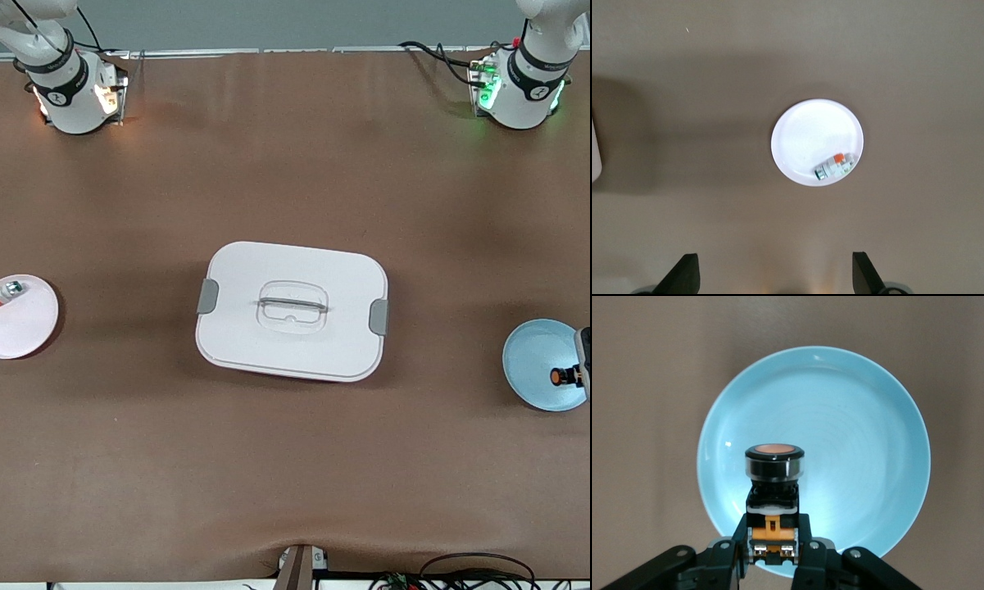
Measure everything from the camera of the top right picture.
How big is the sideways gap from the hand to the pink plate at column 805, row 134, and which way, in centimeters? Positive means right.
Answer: 4
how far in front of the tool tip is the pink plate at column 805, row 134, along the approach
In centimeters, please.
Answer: 37
